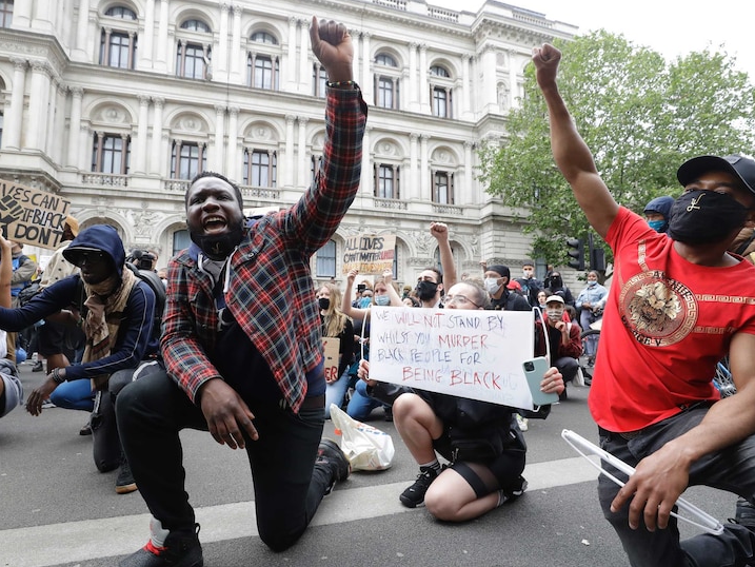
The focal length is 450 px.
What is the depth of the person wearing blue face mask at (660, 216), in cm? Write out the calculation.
Endpoints: (660, 196), (660, 233)
Actual size ~ 26.6 cm
Apparent size = 233 - 196 = 37 px
Distance from the camera = focal length * actual size / apparent size = 450 * 26.6 / 37 = 323.5 cm
